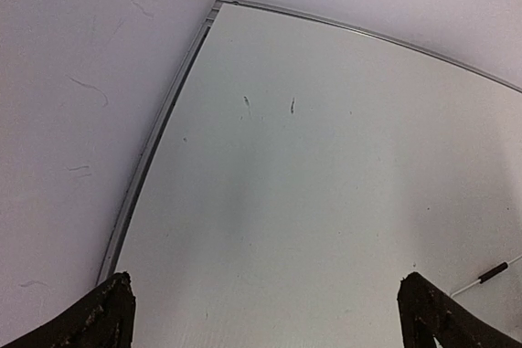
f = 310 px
sideways alignment to the black grip at pixel 501,268	Right: 33 cm
approach-axis distance from the jaw tips to the black grip at pixel 501,268	15 cm
